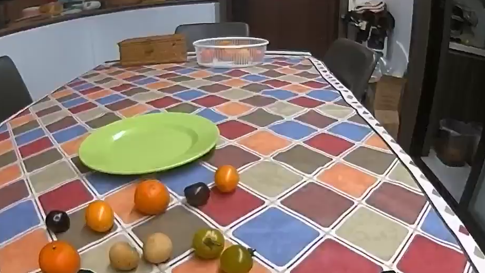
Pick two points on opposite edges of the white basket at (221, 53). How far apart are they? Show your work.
True span ≈ 23.6 cm
Edge pixels: (195, 54), (265, 50)
Apparent span = √((265 − 195)² + (54 − 50)²) = 70 px
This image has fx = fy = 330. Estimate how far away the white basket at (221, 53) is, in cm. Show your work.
Depth = focal length × true span / apparent span = 330 × 23.6 / 70 = 111.3 cm
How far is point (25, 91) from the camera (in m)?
1.212
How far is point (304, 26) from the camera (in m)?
2.444
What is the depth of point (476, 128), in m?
1.934
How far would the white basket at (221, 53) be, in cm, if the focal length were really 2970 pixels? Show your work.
Depth = focal length × true span / apparent span = 2970 × 23.6 / 70 = 1001.3 cm
